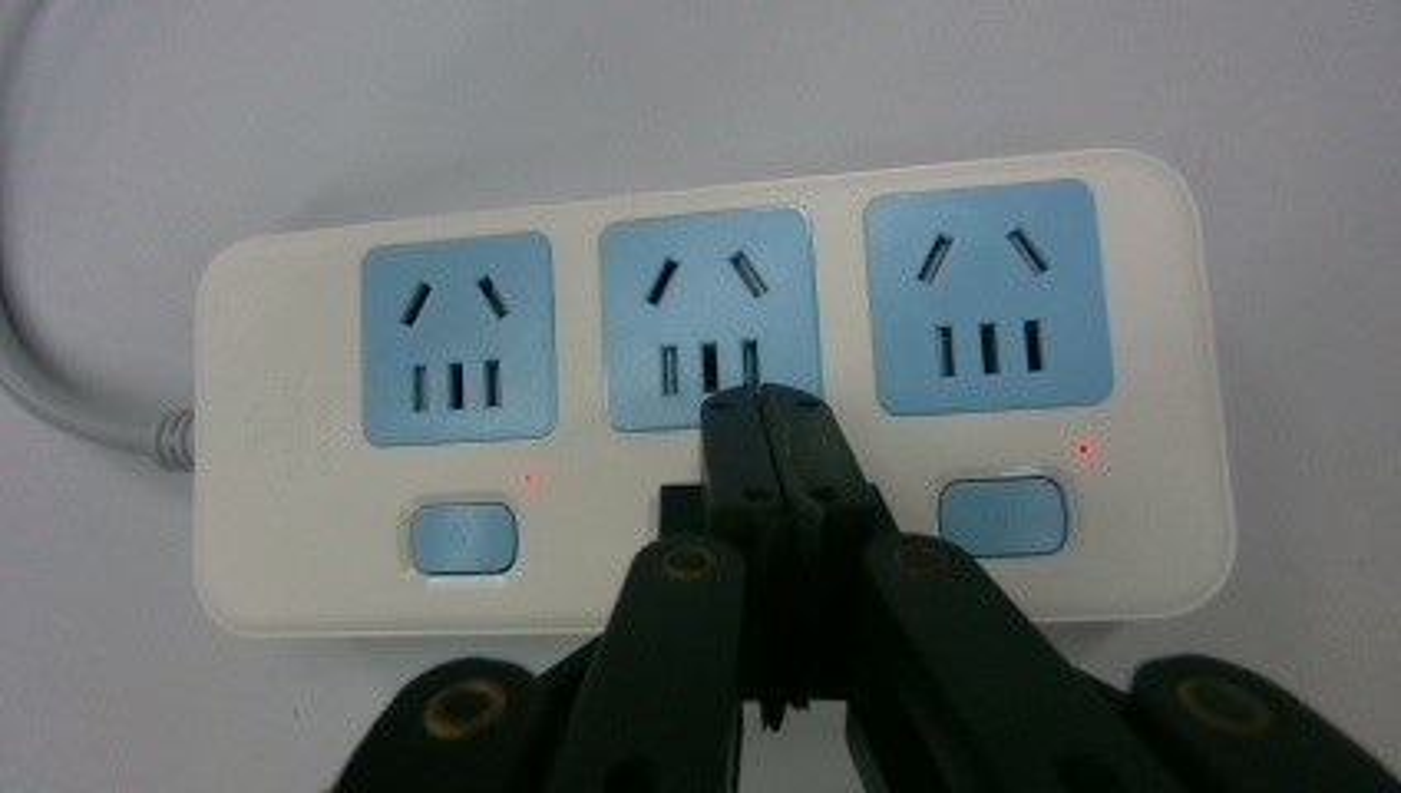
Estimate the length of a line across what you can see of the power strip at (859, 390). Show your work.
Real span ~ 16.4 cm
Endpoints: (200, 403), (1217, 384)
Apparent span = sqrt((1217 - 200)**2 + (403 - 384)**2) = 1017 px
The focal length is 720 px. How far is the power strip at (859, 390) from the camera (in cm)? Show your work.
Depth = focal length * real span / apparent span = 720 * 16.4 / 1017 = 11.6 cm
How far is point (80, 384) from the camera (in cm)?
16.0
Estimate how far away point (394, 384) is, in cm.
11.8
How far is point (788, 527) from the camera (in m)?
0.07
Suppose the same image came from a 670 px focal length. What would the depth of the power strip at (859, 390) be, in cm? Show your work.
Depth = focal length * real span / apparent span = 670 * 16.4 / 1017 = 10.8 cm
